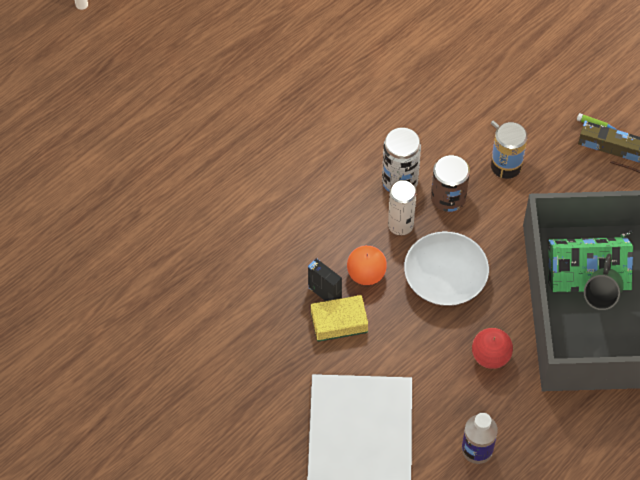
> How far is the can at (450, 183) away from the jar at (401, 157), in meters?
0.11 meters.
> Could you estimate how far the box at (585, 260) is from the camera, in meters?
3.15 meters.
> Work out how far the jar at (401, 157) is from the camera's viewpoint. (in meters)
3.21 meters.
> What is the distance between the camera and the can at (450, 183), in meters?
3.22 meters.
